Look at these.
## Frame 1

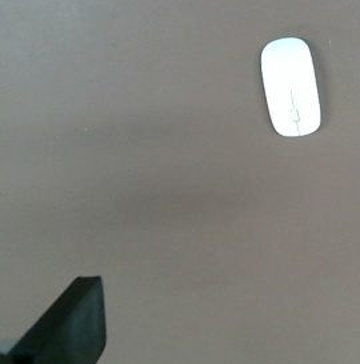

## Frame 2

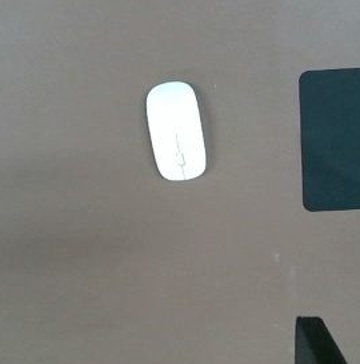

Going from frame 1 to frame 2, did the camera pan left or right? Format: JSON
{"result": "right"}
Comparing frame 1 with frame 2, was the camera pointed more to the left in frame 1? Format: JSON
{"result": "yes"}
